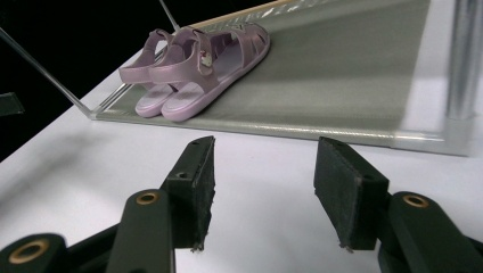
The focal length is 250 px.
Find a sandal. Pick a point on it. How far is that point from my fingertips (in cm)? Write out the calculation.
Where the fingertips would meet: at (260, 150), depth: about 11.2 cm
Sandal: at (227, 54), depth: about 31.9 cm
Ahead = object depth - fingertip depth = 31.9 - 11.2 = 20.7 cm
Right of the fingertips: about -2.7 cm
Down from the fingertips: about -11.3 cm
Straight-line distance = sqrt(ahead^2 + right^2 + down^2) = sqrt(20.7^2 + (-2.7)^2 + (-11.3)^2) = 23.7 cm
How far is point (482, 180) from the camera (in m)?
0.117
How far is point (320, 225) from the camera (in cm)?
13.6
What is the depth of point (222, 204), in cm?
17.6
